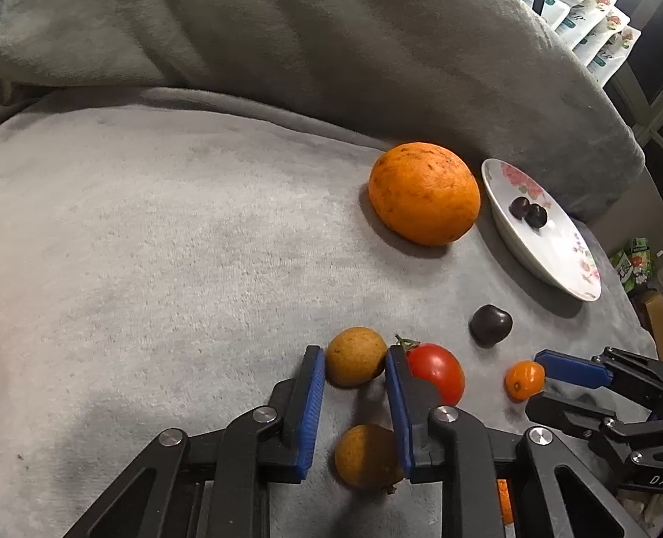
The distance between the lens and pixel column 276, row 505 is 8.7 centimetres.
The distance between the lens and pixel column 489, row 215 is 26.5 centimetres.
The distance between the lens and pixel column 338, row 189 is 20.3 centimetres.
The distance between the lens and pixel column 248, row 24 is 15.6 centimetres.
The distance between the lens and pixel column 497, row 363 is 16.5 centimetres.
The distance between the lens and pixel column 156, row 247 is 13.0 centimetres.
